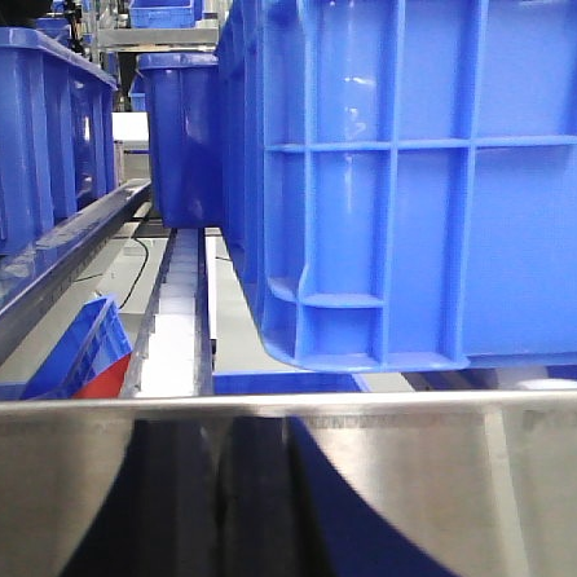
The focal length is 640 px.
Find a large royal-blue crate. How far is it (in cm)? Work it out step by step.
Pixel: (47, 100)
Edges: (41, 34), (59, 219)
Apparent size = √((59 − 41)² + (219 − 34)²) = 186 px
Actual size ≈ 16.0 cm
Depth = focal length × actual size ÷ apparent size = 640 × 16.0 ÷ 186 = 55.1 cm
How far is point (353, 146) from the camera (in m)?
0.223
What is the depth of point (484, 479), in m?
0.199
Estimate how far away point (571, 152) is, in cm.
23.2
